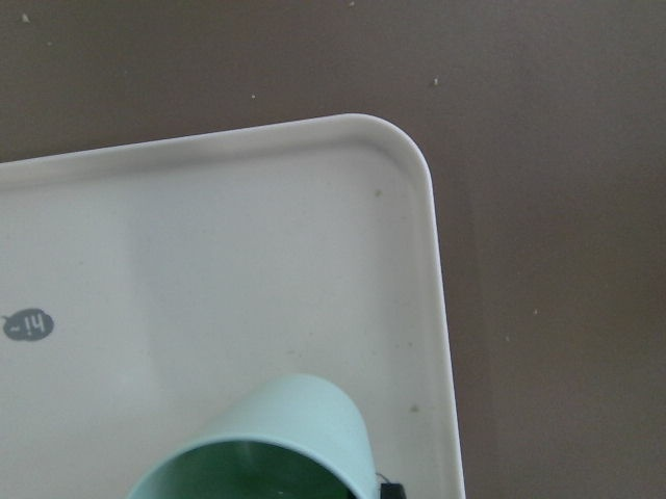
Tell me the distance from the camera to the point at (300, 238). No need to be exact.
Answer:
About 22 centimeters from the camera.
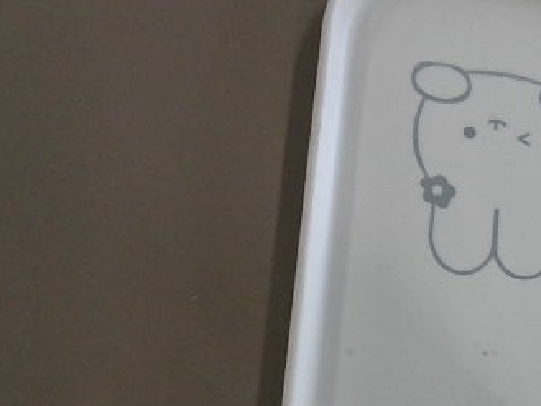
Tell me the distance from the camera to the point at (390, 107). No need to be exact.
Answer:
About 23 centimeters from the camera.
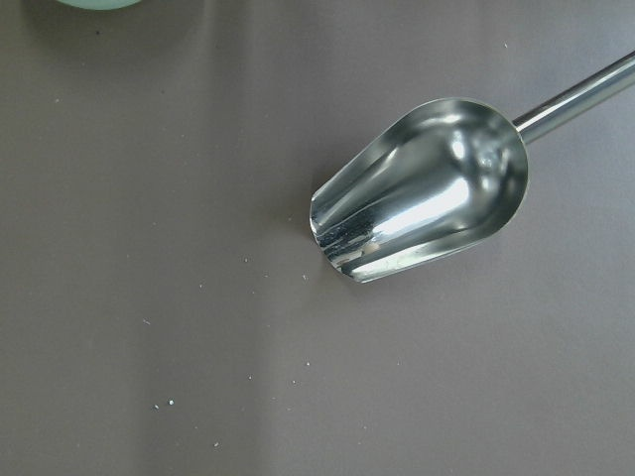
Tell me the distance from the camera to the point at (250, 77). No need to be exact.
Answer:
About 34 centimeters from the camera.
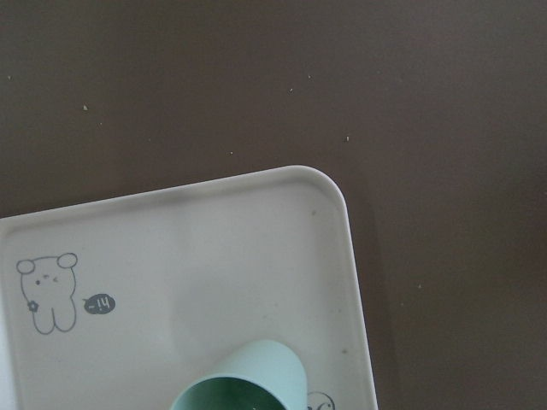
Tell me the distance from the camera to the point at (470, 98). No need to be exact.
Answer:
About 26 centimeters from the camera.
